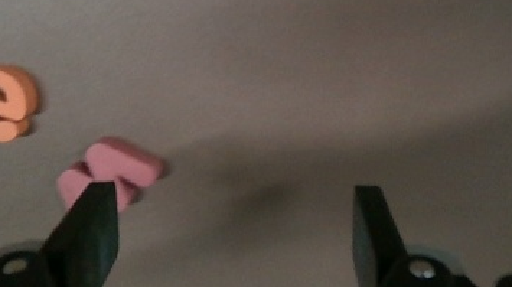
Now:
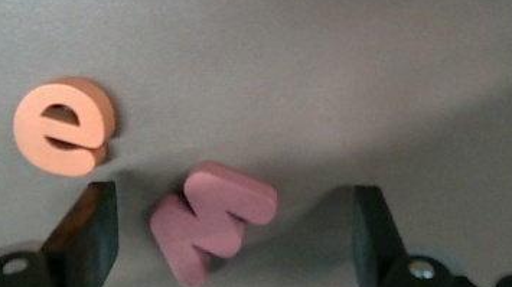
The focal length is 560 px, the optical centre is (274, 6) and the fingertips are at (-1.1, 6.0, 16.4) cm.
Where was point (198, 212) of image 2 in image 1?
[95, 175]
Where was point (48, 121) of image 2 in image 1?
out of view
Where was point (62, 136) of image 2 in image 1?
out of view
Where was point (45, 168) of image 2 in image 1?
out of view
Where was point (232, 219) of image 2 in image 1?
[121, 182]
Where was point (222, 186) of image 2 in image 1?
[116, 156]
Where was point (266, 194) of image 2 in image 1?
[149, 163]
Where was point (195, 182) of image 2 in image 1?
[94, 151]
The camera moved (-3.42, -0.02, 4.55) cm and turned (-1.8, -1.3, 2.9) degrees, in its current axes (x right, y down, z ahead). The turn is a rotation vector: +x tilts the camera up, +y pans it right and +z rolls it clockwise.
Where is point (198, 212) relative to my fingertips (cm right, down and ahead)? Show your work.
Same point in image 1: (95, 175)
Lens distortion: small
With the camera's turn undone = (95, 175) rotated by (1.8, 1.3, -2.9) degrees = (119, 163)
Parallax in x = 119 - 198 = -79 px
Pixels from centre = 119 - 274 = -155 px
Depth = (focal length * move right - pixels from centre * move ahead) / parallax = (560 * (-3.42) - (-155) * 4.55) / (-79) = (-1915.2 - (-705.25)) / (-79) = -1209.95 / (-79) = 15.3 cm
Right of the camera = (x - centre x) * depth / focal length = (198 - 274) * 15.3 / 560 = -2.1 cm
Down from the camera = (y - centre y) * depth / focal length = (212 - 6) * 15.3 / 560 = 5.6 cm
Offset = (right, down, depth) - fingertips = (-2.1, 5.6, 15.3) - (-1.1, 6.0, 16.4) = (-1.0, -0.4, -1.1) cm
Between the fingers? yes
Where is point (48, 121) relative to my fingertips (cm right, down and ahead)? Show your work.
Same point in image 1: out of view, so can't triangulate
Estimated depth: about 14.8 cm
Right of the camera = (x - centre x) * depth / focal length = (48 - 274) * 14.8 / 560 = -6.0 cm
Down from the camera = (y - centre y) * depth / focal length = (121 - 6) * 14.8 / 560 = 3.0 cm
Offset = (right, down, depth) - fingertips = (-6.0, 3.0, 14.8) - (-1.1, 6.0, 16.4) = (-4.9, -3.0, -1.6) cm
Between the fingers? no
